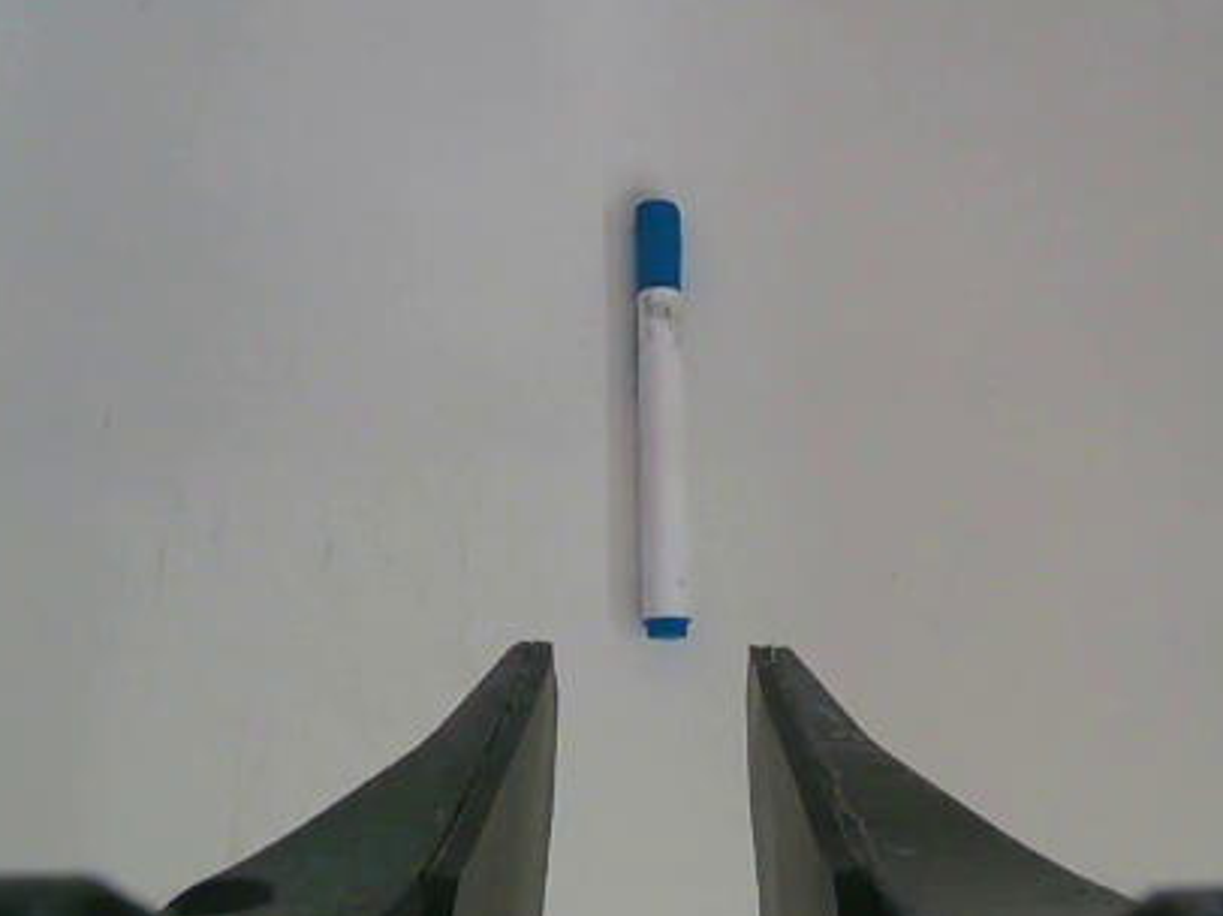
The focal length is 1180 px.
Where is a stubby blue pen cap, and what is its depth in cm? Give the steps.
Location: (661, 224)
Edges: (658, 200), (658, 287)
Size in the image = 287 - 200 = 87 px
Real size ≈ 3.0 cm
Depth = focal length · real size / size in the image = 1180 · 3.0 / 87 = 40.7 cm
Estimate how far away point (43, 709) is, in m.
0.337
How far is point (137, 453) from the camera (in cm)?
35.6
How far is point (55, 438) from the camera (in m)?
0.353
